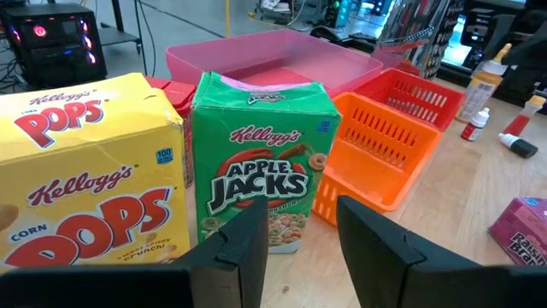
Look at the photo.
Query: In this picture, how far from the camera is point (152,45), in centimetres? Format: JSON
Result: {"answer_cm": 260.4}
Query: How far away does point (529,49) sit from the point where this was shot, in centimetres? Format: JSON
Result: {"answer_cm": 38.0}
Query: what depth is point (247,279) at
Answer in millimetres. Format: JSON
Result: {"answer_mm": 66}
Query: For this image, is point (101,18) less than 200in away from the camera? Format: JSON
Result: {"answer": true}
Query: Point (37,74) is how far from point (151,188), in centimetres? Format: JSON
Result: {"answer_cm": 230.9}
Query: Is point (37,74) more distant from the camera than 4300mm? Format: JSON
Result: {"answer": false}
